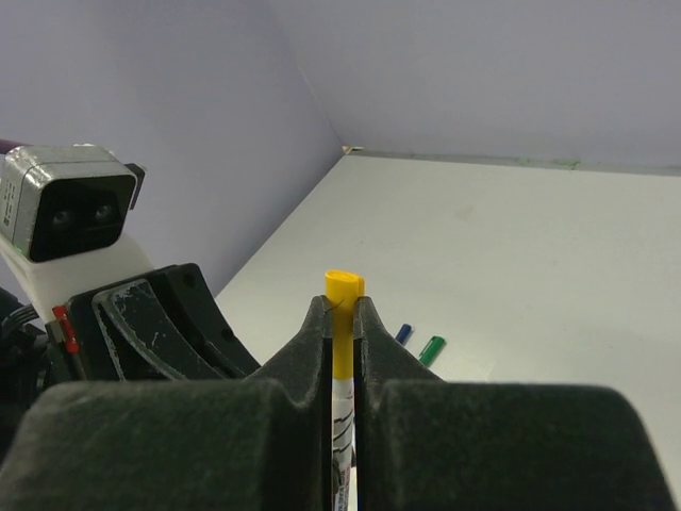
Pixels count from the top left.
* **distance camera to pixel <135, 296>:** 17.6 centimeters
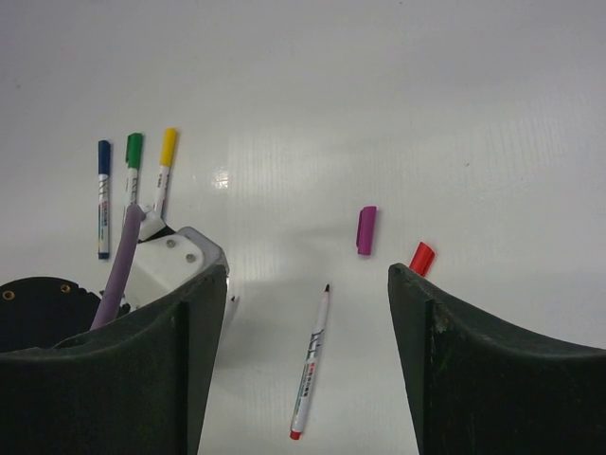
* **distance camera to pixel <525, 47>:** 29.2 centimeters
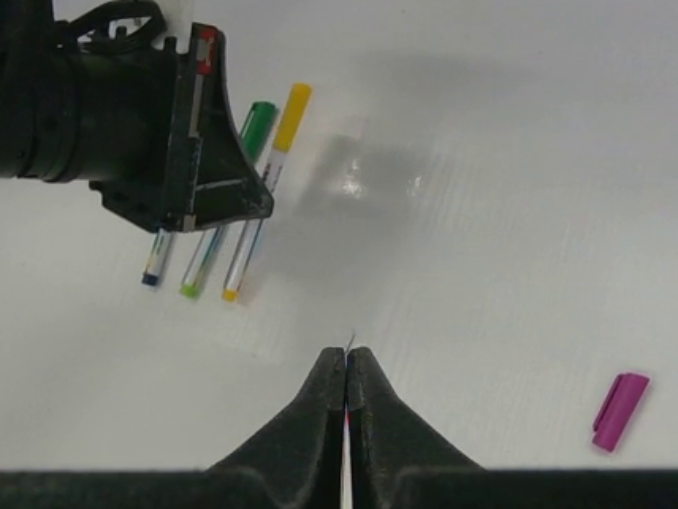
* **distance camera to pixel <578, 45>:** 36.9 centimeters
